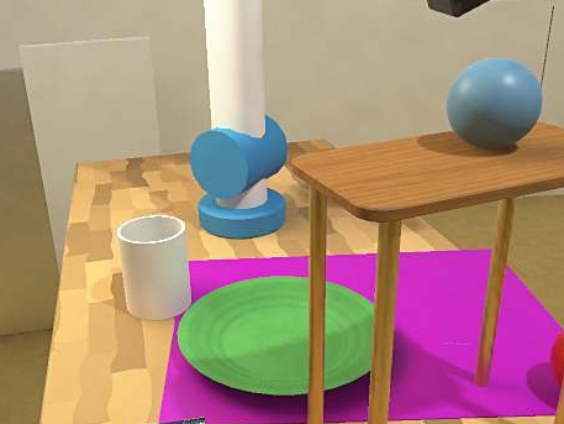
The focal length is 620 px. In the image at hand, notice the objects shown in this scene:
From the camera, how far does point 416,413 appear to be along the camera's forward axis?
523 millimetres

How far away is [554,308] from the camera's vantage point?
2.35 meters

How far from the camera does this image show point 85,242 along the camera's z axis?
83.9 cm

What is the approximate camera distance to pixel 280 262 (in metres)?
0.78

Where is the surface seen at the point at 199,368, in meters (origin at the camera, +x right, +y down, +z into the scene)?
(-0.074, 0.140, 0.546)

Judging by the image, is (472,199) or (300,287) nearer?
(472,199)

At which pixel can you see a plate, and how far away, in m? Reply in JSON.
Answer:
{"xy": [273, 335], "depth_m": 0.621}

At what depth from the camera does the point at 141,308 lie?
652 mm

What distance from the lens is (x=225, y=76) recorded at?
0.78 m

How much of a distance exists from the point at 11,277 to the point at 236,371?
1.80 m

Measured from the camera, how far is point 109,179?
42.48 inches

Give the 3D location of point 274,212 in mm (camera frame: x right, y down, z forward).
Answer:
(-11, 0, 850)

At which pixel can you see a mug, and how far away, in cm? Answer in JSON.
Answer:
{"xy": [154, 267], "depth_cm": 63.2}

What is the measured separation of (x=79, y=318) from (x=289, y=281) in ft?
0.77

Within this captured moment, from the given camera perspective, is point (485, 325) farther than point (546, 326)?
No

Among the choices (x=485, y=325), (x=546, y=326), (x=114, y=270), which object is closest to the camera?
(x=485, y=325)

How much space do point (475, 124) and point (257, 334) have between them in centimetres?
32.3

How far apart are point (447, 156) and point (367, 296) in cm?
32.1

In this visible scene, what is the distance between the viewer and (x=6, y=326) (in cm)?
217.6
